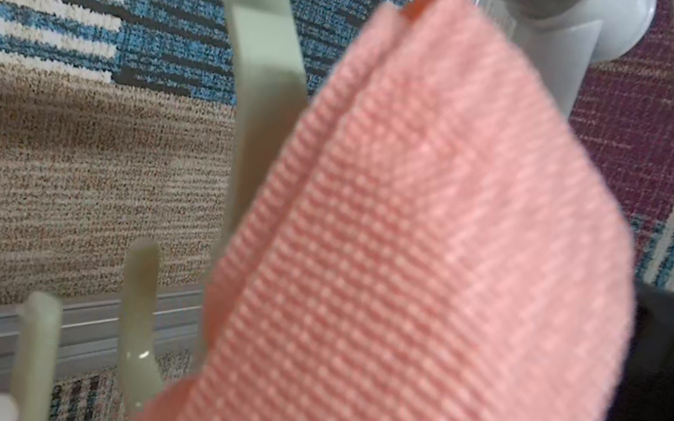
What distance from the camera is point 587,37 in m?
0.184

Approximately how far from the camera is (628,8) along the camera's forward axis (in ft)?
0.631

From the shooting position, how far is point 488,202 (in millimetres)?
60

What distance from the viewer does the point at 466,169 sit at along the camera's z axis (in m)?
0.060

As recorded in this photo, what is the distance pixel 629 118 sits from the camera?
0.518 m

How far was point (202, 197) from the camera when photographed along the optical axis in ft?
1.292

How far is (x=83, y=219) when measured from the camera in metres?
0.318
